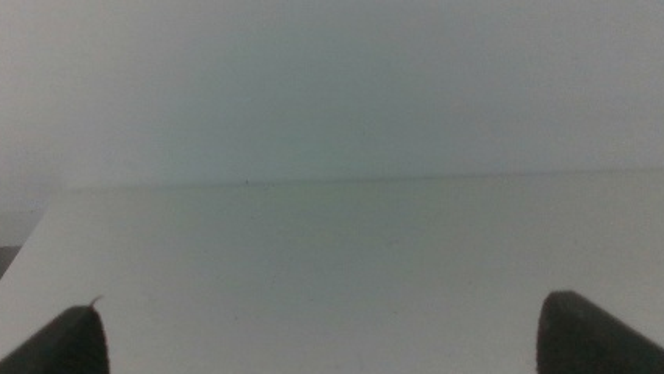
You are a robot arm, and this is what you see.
Please tell me the depth of pixel (254, 259) as seen from the camera.
A) 0.536 meters
B) 0.993 meters
A) 0.536 meters
Please tell me the depth of pixel (215, 370) as seen from the camera.
A) 0.139 meters
B) 0.732 meters
C) 0.421 meters
D) 0.242 meters
C) 0.421 meters
Please tell me the depth of pixel (402, 165) as seen from the camera.
A) 0.309 meters
B) 0.660 meters
B) 0.660 meters
Please tell me the depth of pixel (2, 117) as seen from the camera.
A) 0.622 meters
B) 0.337 meters
A) 0.622 meters
Please tell me the depth of pixel (498, 61) as seen from the camera.
A) 0.621 meters
B) 2.913 meters
C) 1.345 meters
D) 6.309 meters
A) 0.621 meters
